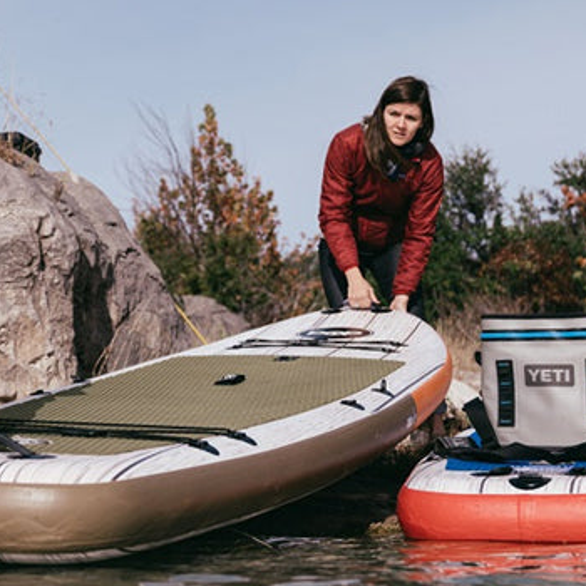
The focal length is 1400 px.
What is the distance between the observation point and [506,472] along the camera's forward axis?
490 centimetres

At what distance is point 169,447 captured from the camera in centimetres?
440

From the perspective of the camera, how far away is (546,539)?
15.2ft

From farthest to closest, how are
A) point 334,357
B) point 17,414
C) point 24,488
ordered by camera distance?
point 334,357
point 17,414
point 24,488

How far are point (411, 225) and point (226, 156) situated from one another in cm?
906

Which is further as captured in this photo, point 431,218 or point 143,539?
point 431,218

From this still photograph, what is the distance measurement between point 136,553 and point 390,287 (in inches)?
123

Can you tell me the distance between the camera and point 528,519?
4636mm

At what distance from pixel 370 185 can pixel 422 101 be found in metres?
0.47

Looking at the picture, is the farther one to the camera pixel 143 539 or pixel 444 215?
pixel 444 215

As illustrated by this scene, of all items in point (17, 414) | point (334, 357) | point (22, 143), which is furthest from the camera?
point (22, 143)

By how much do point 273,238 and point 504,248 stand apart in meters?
3.51

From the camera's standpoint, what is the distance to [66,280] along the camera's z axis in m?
6.93

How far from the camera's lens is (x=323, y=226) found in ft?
22.0

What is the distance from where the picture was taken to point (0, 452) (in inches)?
166

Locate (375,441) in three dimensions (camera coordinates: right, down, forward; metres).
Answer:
(0.31, 0.57, 5.38)

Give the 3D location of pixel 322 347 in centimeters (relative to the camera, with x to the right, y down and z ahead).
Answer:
(13, 25, 638)

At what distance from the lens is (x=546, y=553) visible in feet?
14.6

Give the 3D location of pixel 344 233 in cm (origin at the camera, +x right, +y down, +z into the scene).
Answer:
(24, -28, 666)

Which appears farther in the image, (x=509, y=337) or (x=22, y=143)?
(x=22, y=143)

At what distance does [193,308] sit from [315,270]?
5.26 m

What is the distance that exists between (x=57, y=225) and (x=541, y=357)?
9.51 feet

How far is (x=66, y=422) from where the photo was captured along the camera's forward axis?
476 cm
